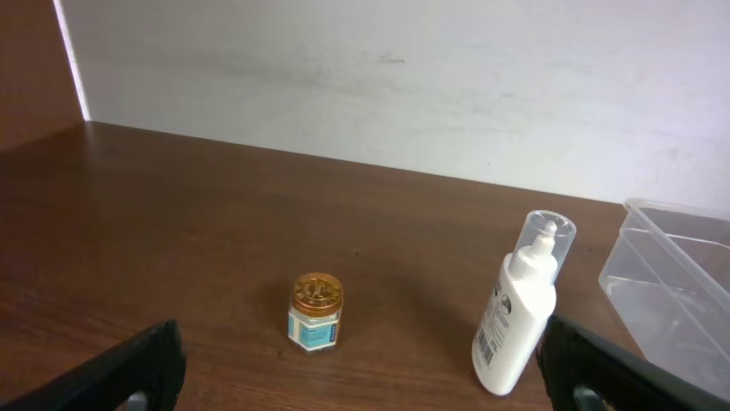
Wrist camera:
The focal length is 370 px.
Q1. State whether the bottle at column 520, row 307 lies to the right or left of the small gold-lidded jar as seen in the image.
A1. Right.

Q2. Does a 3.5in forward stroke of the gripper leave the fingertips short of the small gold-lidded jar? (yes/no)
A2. Yes.

